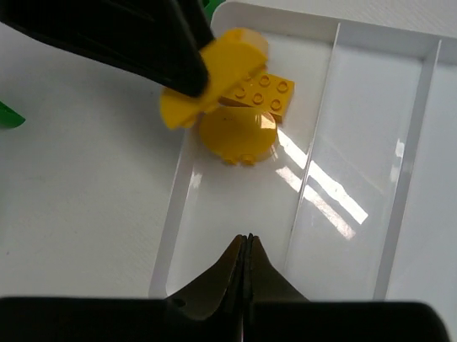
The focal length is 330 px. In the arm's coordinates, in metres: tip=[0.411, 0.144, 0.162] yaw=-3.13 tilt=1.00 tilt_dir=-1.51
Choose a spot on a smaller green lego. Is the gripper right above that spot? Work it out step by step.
Smaller green lego: pixel (5, 117)
Going straight down, the gripper lands at: (267, 243)
Gap right in the image ≈ -0.244 m
Gap up in the image ≈ 0.115 m
Image right, in the arm's axes = (cos(yaw), sin(yaw)) = (cos(-3.13), sin(-3.13)) = (-1.000, -0.012)
Image up, in the arm's axes = (-sin(yaw), cos(yaw)) = (0.012, -1.000)
Move = gap right × image right + gap up × image up = -0.244 × (-1.000, -0.012) + 0.115 × (0.012, -1.000) = (0.245, -0.112) m
Target = tip + move = (0.411, 0.144) + (0.245, -0.112) = (0.656, 0.032) m
Distance to move = √(0.245² + (-0.112)²) = 0.269 m
Lined up (within 0.02 m)? 0.269 ≥ 0.02, so no
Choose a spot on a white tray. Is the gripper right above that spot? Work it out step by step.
White tray: pixel (385, 197)
Going straight down, the gripper lands at: (267, 243)
Gap right in the image ≈ 0.102 m
Gap up in the image ≈ 0.040 m
Image right, in the arm's axes = (cos(yaw), sin(yaw)) = (cos(-3.13), sin(-3.13)) = (-1.000, -0.012)
Image up, in the arm's axes = (-sin(yaw), cos(yaw)) = (0.012, -1.000)
Move = gap right × image right + gap up × image up = 0.102 × (-1.000, -0.012) + 0.040 × (0.012, -1.000) = (-0.102, -0.041) m
Target = tip + move = (0.411, 0.144) + (-0.102, -0.041) = (0.309, 0.103) m
Distance to move = √((-0.102)² + (-0.041)²) = 0.110 m
Lined up (within 0.02 m)? 0.110 ≥ 0.02, so no
